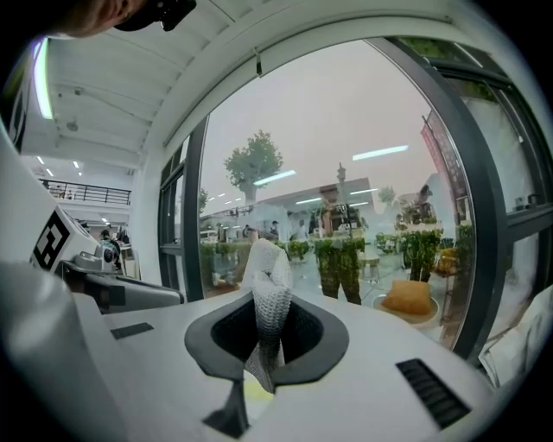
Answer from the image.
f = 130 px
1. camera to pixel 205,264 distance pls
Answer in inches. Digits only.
39.8
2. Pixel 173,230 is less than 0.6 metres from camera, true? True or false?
False.
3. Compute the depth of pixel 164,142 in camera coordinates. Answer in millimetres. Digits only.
1375
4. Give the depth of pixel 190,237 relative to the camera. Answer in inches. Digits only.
36.7
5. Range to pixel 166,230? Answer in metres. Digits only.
1.340
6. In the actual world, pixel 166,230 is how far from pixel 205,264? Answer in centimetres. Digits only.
85.8
